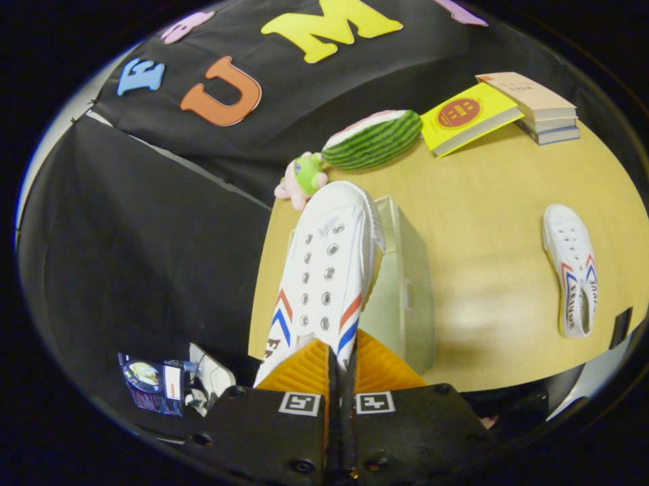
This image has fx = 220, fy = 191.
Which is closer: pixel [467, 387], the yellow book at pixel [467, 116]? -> Pixel [467, 387]
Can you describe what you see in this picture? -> My gripper is at a white sneaker with red and blue stripes above a wooden table that also holds another sneaker, books, a plush toy and a watermelon-like object, with colourful letters on black cloth behind.
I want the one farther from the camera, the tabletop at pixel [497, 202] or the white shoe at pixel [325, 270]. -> The tabletop
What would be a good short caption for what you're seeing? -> A robot gripper and a striped sneaker over a cluttered table.
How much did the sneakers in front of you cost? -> I can't tell from a photo.
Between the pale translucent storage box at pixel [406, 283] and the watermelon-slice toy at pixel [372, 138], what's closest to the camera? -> The pale translucent storage box
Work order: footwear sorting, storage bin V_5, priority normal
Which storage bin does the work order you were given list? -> Bin V_5
